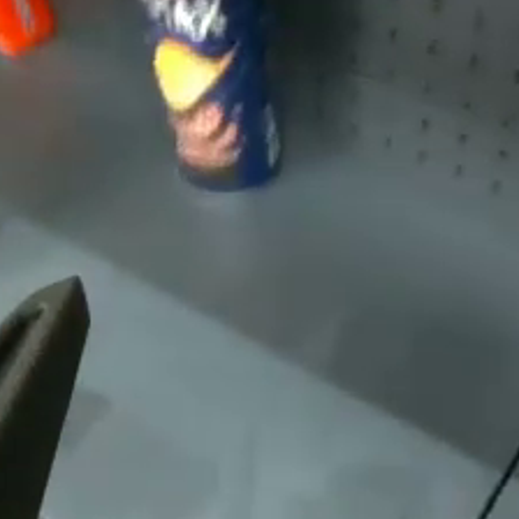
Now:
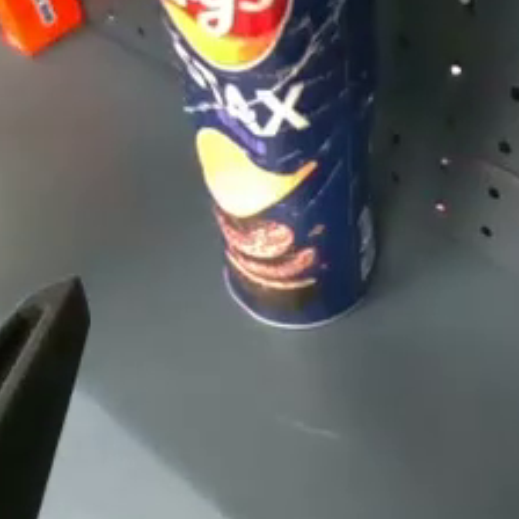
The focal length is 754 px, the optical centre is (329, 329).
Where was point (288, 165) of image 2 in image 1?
[217, 52]
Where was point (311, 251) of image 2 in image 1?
[235, 125]
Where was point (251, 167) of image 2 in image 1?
[193, 59]
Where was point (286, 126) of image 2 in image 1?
[213, 24]
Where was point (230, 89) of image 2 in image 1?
[177, 5]
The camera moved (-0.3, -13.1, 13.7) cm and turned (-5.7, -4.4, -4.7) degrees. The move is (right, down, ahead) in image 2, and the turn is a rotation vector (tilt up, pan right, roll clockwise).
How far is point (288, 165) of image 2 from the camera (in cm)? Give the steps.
Same point in image 1: (217, 52)
Lens distortion: small
Without the rotation = (217, 52) rotated by (5.7, 4.4, 4.7) degrees = (299, -40)
Disparity in y = -40 - 165 = -205 px
Pixels from centre = -40 - 329 = -369 px
Depth = (focal length * move down - pixels from centre * move ahead) / disparity = (754 * (-13.1) - (-369) * 13.7) / (-205) = (-9877.4 - (-5055.3)) / (-205) = -4822.1 / (-205) = 23.5 cm
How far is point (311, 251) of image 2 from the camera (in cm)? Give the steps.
Same point in image 1: (235, 125)
Lens distortion: small
Without the rotation = (235, 125) rotated by (5.7, 4.4, 4.7) degrees = (312, 39)
Disparity in y = 39 - 251 = -212 px
Pixels from centre = 39 - 329 = -290 px
Depth = (focal length * move down - pixels from centre * move ahead) / disparity = (754 * (-13.1) - (-290) * 13.7) / (-212) = (-9877.4 - (-3973)) / (-212) = -5904.4 / (-212) = 27.9 cm
